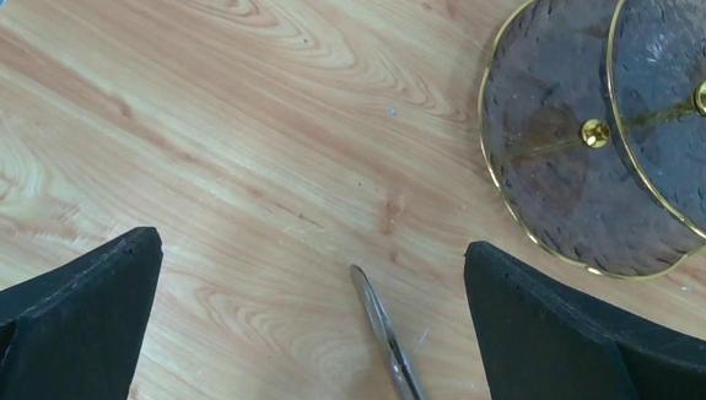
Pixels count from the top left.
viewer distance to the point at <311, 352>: 15 in
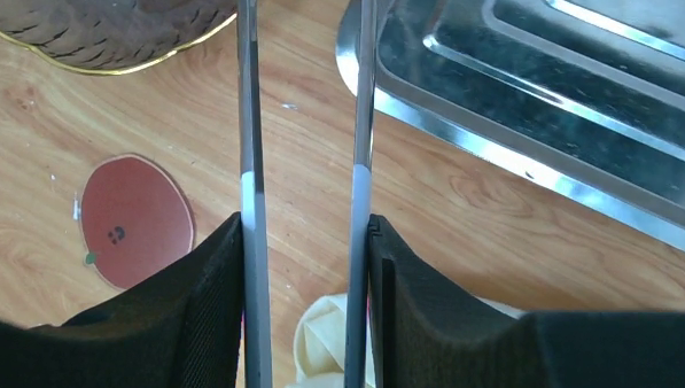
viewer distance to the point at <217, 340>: 4 in
